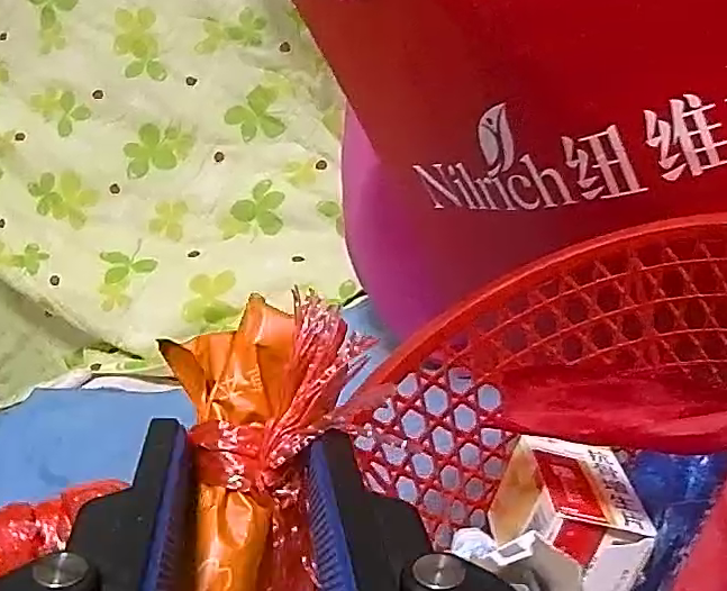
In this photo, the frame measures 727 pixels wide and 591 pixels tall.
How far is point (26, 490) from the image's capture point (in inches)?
30.83

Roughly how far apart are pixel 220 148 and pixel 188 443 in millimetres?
1100

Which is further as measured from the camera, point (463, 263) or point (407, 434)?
point (463, 263)

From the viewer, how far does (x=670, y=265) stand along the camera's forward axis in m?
0.301

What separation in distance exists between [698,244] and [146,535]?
0.913 feet

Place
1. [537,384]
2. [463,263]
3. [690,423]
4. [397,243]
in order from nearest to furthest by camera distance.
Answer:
1. [690,423]
2. [537,384]
3. [463,263]
4. [397,243]

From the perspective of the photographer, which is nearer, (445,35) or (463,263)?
(445,35)

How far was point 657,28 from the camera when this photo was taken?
0.864 ft

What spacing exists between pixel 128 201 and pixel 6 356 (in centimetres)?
43.8

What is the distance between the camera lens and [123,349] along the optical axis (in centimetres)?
109.1

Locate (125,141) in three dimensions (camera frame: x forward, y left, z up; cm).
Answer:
(116.1, 42.2, 27.7)

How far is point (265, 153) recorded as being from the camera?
114.4cm

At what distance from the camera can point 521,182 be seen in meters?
0.360

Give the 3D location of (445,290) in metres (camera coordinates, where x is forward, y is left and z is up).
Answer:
(0.509, -0.061, 0.003)

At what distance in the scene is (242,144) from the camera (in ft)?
3.784

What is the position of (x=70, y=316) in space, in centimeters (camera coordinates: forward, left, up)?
(108.4, 48.9, -3.9)

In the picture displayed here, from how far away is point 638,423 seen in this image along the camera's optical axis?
0.715 ft

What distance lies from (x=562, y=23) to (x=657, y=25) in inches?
1.76

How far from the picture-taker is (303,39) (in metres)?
1.029

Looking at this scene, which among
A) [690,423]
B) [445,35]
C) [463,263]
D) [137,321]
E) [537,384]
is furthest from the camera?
[137,321]

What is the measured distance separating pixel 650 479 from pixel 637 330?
77 millimetres

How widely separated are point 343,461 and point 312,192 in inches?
39.95

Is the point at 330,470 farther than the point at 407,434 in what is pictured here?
No
